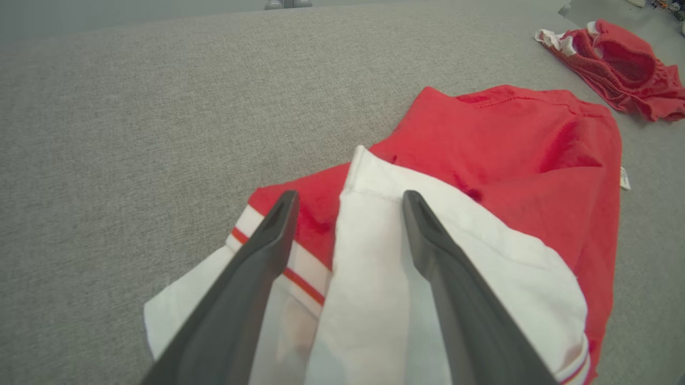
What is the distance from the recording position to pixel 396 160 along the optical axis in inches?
5.96

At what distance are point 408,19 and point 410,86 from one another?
0.140 metres

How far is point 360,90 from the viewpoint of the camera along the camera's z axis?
0.725 feet

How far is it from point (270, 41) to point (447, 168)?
199 mm

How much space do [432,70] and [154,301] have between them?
27.5cm

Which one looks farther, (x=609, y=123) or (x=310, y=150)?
(x=609, y=123)

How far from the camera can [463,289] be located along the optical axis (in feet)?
0.218

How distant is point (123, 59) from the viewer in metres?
0.205

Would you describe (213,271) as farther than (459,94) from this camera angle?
No

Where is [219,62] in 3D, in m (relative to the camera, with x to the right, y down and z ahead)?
(-0.101, -0.101, 0.216)

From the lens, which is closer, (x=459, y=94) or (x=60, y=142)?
(x=60, y=142)

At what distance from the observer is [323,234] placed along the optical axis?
121mm

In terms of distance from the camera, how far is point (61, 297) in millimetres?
116

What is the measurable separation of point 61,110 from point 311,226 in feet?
0.638

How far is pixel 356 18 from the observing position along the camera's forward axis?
298 millimetres

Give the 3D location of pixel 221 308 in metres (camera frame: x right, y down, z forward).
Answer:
(-0.028, 0.029, 0.061)

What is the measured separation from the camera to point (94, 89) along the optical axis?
18.2cm

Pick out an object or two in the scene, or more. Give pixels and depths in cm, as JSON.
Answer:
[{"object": "garment", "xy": [509, 150], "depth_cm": 18.8}]
